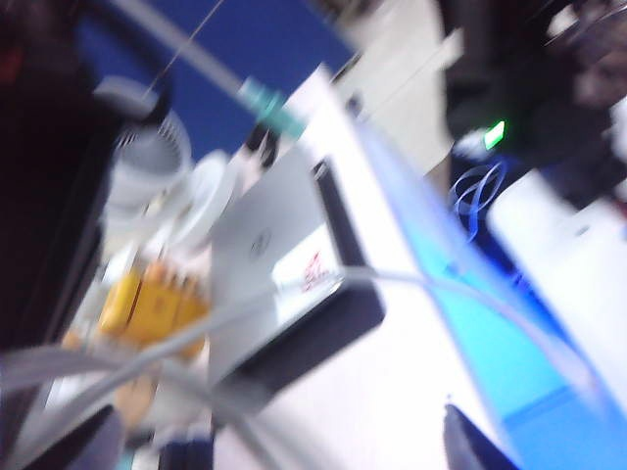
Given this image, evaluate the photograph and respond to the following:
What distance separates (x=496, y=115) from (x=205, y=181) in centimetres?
62.5

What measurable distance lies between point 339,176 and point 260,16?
70.38 inches

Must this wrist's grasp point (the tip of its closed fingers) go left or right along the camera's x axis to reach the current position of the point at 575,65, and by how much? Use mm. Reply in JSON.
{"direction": "right", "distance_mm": 150}

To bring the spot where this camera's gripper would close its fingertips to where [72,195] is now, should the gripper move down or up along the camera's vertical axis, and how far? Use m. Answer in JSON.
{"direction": "up", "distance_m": 0.047}

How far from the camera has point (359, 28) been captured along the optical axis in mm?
2549

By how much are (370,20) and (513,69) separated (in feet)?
8.247

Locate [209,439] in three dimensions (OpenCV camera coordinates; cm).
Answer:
(-13.0, 23.5, 51.7)

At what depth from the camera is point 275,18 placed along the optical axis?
2.097m

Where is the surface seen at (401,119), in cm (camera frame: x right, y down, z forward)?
(32.9, -48.4, 184.7)

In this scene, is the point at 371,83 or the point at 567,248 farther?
the point at 371,83

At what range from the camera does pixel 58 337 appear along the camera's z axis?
0.104 meters

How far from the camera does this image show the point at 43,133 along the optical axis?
9.7cm

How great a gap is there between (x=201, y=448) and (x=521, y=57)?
0.492 m

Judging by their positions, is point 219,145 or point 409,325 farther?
point 219,145

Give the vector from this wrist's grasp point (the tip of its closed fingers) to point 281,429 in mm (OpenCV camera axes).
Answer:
(-31, 157, 355)

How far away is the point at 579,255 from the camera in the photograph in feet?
1.057

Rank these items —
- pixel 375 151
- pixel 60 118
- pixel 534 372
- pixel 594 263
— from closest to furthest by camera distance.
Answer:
pixel 60 118 < pixel 594 263 < pixel 375 151 < pixel 534 372

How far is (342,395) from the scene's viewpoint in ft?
1.368

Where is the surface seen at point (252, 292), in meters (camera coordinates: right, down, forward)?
(-0.090, 0.072, 0.572)

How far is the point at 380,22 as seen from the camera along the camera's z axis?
2.401 metres

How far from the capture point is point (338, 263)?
0.478 metres

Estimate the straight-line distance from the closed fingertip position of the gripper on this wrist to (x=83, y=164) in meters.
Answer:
0.068

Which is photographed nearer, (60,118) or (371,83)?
(60,118)

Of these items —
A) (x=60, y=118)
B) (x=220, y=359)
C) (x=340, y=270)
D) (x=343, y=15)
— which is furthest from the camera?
(x=343, y=15)

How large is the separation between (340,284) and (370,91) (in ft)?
6.045

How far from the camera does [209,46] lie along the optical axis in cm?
212.0
